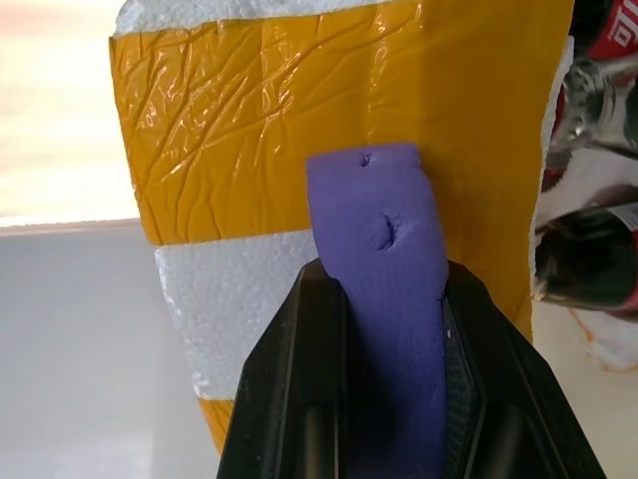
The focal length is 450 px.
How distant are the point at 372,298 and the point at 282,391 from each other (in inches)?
0.83

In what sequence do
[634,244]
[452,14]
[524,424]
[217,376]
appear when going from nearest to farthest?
[524,424] → [452,14] → [217,376] → [634,244]

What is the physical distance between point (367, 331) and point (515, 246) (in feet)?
0.176

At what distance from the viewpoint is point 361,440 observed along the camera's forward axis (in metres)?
0.074

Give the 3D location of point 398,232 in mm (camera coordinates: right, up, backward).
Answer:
(13, 1, -74)

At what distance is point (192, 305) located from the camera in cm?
11.3

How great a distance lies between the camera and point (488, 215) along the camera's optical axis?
0.339 feet

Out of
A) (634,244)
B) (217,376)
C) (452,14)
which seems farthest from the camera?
(634,244)

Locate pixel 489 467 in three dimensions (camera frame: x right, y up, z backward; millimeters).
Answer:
(24, -32, -62)

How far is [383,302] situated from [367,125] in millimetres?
43

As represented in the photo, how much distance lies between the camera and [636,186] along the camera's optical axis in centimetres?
20.3

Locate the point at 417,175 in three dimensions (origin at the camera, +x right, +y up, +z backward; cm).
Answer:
(1.8, 1.2, -8.1)

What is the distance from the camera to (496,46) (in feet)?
0.295

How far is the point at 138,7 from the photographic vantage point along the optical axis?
3.72 inches

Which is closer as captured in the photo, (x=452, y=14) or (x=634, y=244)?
(x=452, y=14)

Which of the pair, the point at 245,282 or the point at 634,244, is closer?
the point at 245,282

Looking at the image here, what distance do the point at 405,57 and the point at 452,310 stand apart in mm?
53

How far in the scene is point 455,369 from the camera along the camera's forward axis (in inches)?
2.62

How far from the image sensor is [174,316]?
11.6 centimetres

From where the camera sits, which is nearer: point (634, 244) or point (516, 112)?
point (516, 112)

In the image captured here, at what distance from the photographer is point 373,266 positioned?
0.074 metres

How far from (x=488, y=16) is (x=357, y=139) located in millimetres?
36
